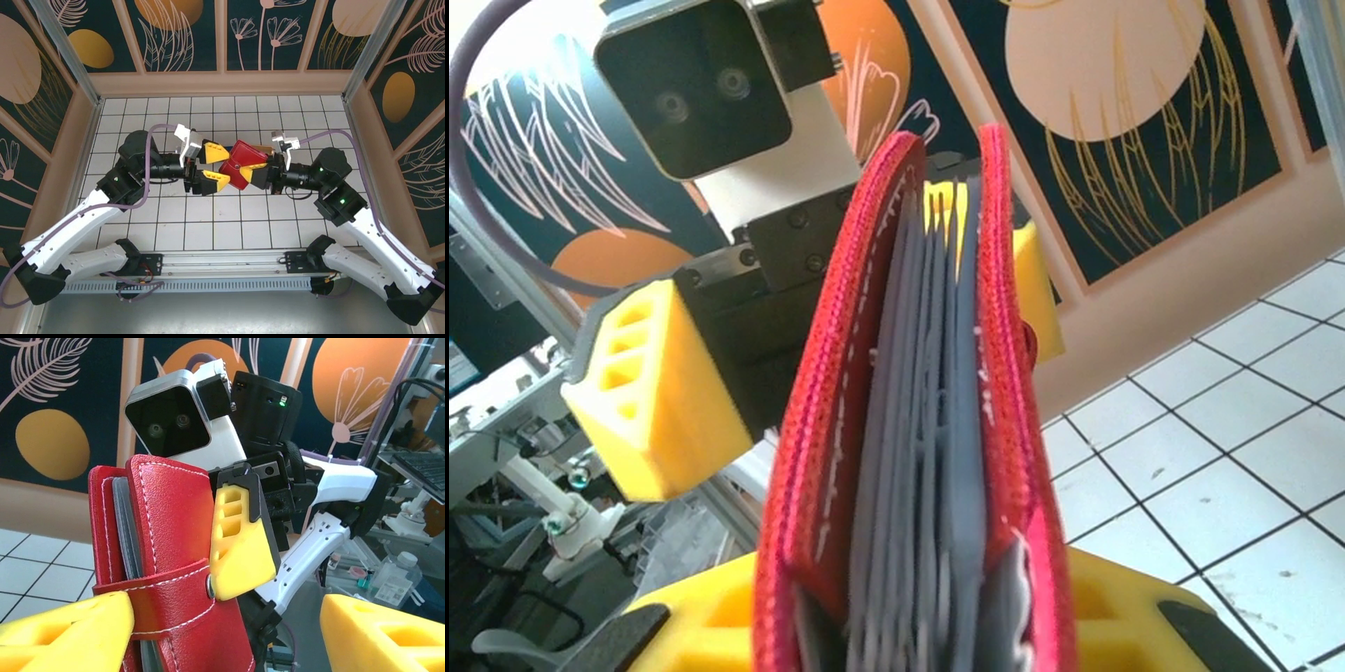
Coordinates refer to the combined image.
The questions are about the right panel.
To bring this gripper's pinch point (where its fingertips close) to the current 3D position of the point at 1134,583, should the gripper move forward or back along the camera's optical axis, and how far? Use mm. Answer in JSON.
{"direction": "back", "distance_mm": 27}

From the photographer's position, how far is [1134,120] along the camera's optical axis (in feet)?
2.38

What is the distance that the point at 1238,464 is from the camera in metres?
0.54

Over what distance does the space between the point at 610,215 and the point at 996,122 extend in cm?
50.5

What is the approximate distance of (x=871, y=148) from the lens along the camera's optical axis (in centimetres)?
70.1

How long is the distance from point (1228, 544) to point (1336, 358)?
26.2 centimetres

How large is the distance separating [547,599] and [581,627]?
23.6 centimetres

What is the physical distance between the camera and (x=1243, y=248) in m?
0.79

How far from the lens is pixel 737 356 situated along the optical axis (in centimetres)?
18.7

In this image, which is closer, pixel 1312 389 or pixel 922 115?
pixel 1312 389

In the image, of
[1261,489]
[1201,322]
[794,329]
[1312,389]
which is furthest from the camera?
[1201,322]

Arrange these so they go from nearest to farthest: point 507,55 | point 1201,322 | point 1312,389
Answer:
point 1312,389 < point 507,55 < point 1201,322

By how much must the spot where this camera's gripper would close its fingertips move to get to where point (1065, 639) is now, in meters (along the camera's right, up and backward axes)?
(0.013, 0.008, 0.044)

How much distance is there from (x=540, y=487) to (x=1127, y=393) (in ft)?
3.98

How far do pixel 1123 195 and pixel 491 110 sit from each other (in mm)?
796

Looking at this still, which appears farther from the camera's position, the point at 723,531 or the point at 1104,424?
the point at 723,531

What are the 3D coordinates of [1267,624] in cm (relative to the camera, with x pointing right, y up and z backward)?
(28.0, -21.2, -41.3)

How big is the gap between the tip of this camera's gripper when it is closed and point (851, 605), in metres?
0.04

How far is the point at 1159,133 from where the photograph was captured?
734 millimetres

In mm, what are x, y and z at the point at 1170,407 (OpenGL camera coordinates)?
(329, -78, -661)

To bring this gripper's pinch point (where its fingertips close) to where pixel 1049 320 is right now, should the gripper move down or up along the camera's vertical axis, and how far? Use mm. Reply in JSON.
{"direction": "up", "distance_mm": 40}

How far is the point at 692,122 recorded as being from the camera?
15.4cm

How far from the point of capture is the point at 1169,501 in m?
0.55

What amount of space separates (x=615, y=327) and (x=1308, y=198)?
938 mm

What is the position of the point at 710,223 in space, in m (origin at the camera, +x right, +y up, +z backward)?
(-0.240, 0.153, -0.710)

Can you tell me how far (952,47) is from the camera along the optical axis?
673 mm

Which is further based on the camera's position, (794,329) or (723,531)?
(723,531)
